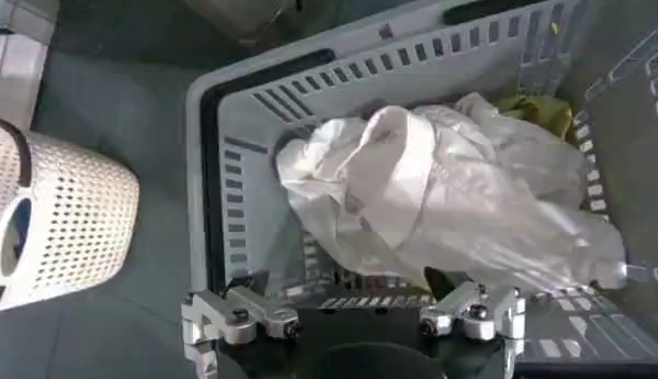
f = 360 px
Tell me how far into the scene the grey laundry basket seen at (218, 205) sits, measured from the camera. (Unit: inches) 14.5 in
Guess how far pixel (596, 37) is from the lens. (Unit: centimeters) 30.9 cm
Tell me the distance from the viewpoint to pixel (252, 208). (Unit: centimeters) 41.3 cm
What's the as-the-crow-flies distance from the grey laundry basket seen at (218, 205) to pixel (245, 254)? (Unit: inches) 2.4 in
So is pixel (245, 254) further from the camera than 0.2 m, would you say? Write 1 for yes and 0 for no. 1
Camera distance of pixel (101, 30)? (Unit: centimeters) 79.9 cm
